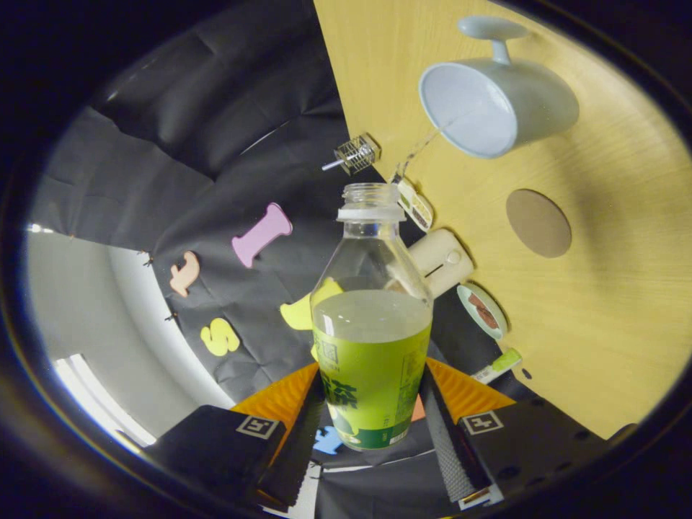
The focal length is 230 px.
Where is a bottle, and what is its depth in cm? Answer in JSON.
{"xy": [371, 301], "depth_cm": 9.3}
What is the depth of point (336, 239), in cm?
81.5
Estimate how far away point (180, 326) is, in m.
0.912
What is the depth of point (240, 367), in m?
0.908
